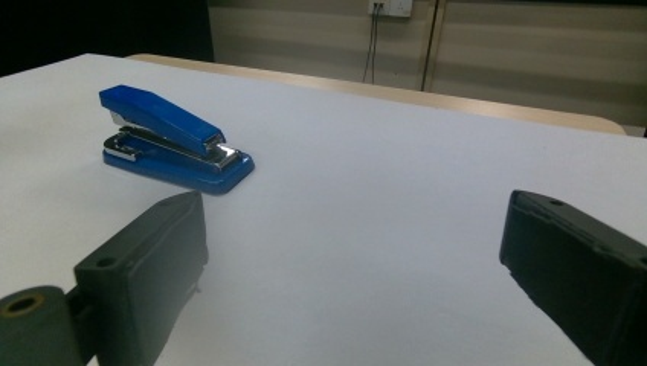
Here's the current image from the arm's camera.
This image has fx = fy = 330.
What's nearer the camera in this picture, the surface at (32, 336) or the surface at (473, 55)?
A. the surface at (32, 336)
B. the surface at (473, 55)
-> A
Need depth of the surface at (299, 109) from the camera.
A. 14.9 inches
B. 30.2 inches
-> A
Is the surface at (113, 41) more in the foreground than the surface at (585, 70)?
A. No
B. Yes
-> B
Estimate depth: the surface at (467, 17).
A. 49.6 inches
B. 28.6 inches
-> A
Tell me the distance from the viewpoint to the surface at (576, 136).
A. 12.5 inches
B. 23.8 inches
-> A
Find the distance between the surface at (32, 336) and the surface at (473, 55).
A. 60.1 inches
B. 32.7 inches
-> A
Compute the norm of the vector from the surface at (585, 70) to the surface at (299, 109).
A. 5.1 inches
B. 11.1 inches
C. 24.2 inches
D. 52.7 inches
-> D
